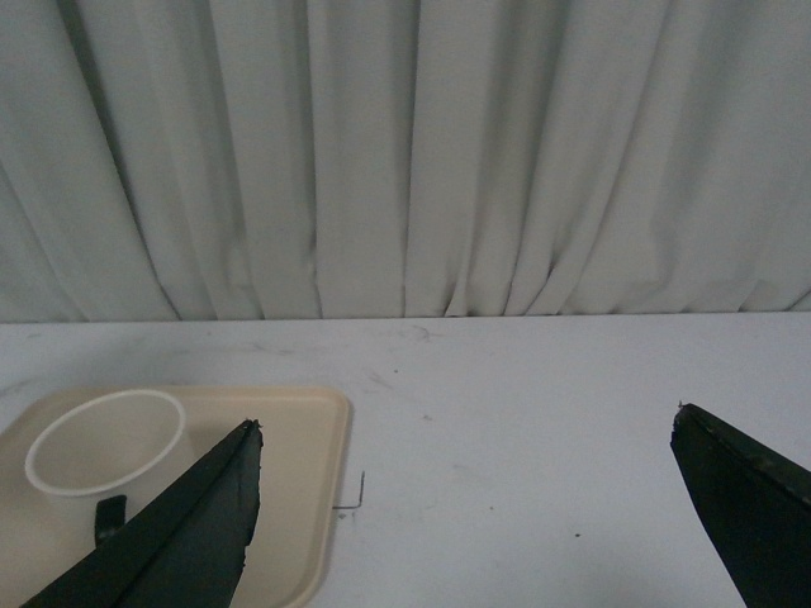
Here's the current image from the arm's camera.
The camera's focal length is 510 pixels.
For alignment with the plate at <306, 481>, is a rightward move of the end effector required?
A: No B: Yes
A

What forward advance puts the fingertips level with the plate at <306, 481>?
A: 21.8 centimeters B: 15.4 centimeters C: 30.9 centimeters D: 10.9 centimeters
A

